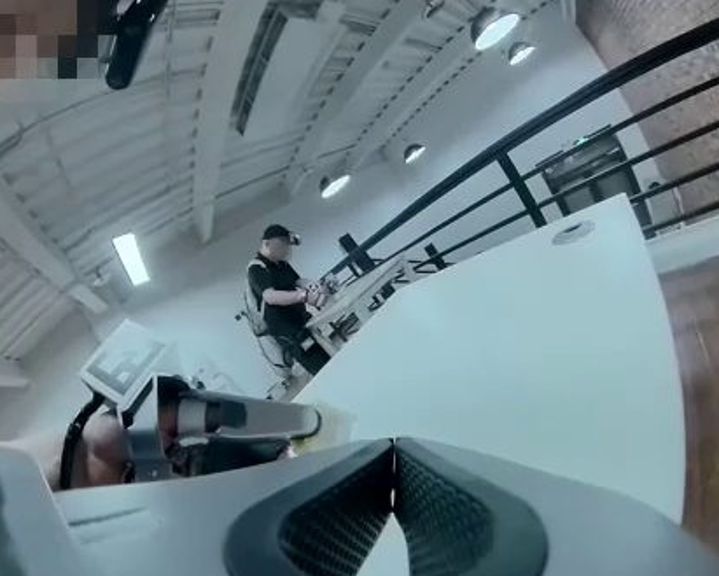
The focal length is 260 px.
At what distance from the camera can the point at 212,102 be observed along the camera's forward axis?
6.413ft

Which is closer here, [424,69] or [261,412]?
[261,412]

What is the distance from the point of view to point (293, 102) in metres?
2.532

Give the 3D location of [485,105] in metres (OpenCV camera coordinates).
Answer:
(2.391, -3.732, 4.407)

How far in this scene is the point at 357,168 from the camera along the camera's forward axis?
585.6cm

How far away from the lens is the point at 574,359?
152 millimetres

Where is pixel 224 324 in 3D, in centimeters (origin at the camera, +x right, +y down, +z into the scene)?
(-207.5, 53.4, 389.0)

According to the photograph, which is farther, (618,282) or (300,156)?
(300,156)

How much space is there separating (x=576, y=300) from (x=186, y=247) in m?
4.740

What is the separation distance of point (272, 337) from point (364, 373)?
1702 mm

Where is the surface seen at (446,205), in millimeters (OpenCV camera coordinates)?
(1897, -1856, 5546)

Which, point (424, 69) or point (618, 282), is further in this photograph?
point (424, 69)

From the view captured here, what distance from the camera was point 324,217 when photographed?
514.4cm

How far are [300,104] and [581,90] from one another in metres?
2.686

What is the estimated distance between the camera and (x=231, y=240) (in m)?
4.243

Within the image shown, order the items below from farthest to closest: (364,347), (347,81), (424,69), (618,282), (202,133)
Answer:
(424,69) → (347,81) → (202,133) → (364,347) → (618,282)

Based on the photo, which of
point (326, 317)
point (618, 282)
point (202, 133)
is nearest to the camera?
point (618, 282)

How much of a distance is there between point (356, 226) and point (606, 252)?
5372mm

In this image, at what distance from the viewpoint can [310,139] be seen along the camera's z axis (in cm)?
380.4

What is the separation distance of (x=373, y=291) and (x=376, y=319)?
32.66 inches

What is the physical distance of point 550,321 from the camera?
20.7cm

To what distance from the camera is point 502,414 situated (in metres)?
0.164

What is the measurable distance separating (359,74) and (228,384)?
4429 millimetres
